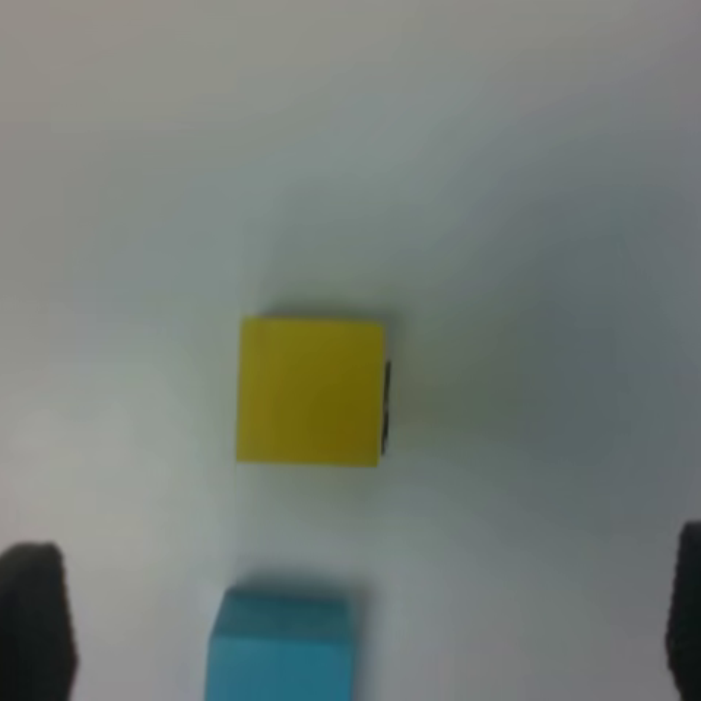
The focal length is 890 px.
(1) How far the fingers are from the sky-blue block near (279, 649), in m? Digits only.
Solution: 0.138
